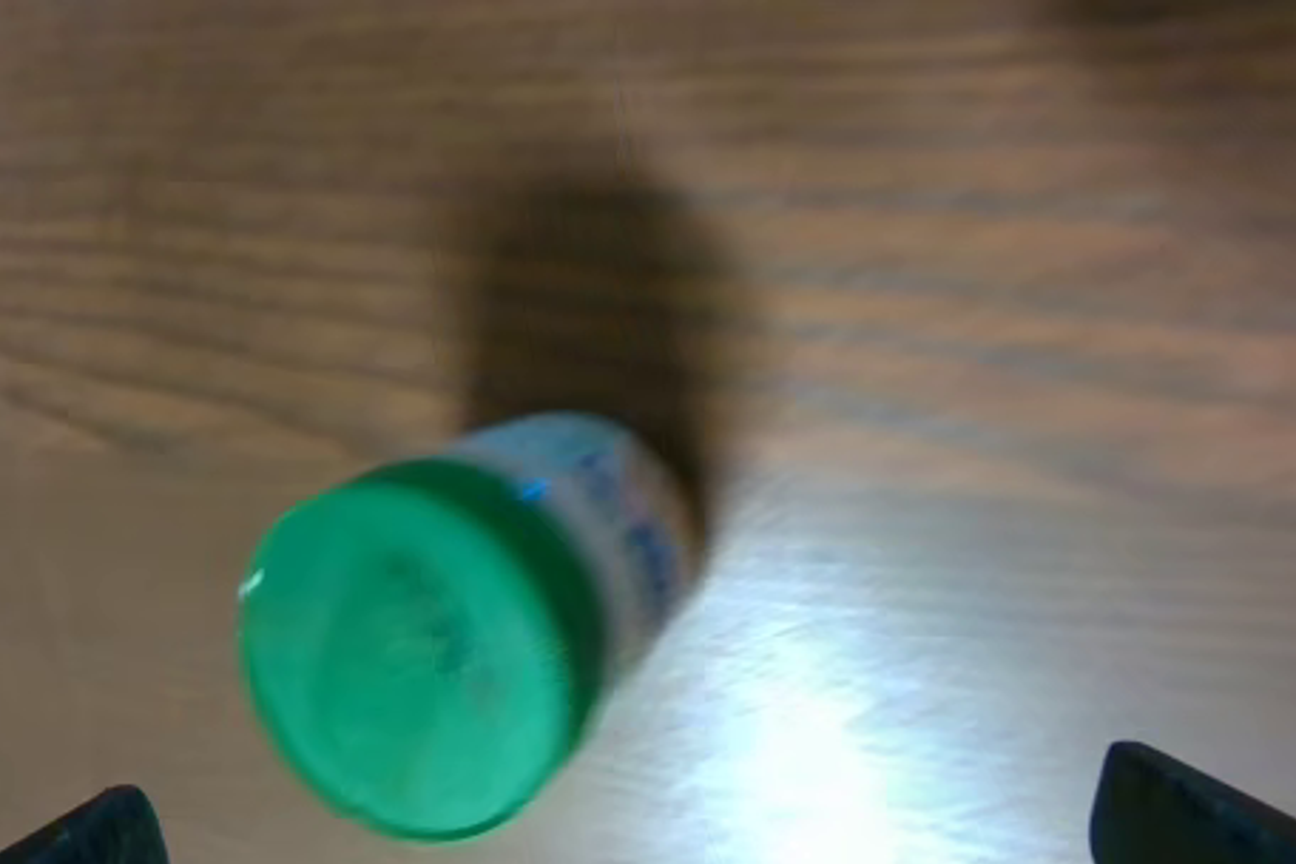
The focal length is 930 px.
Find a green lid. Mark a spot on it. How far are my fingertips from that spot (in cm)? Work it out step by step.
Where the fingertips would meet: pixel (603, 846), depth ≈ 9.5 cm
Green lid: pixel (422, 612), depth ≈ 15.6 cm
Forward = object depth - fingertip depth = 15.6 - 9.5 = 6.1 cm
Right of the fingertips ≈ -3.1 cm
Down from the fingertips ≈ -1.7 cm
Straight-line distance = sqrt(forward^2 + right^2 + down^2) = sqrt(6.1^2 + (-3.1)^2 + (-1.7)^2) = 7.1 cm
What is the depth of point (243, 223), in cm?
25.0
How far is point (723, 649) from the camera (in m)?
0.23
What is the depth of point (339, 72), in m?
0.23
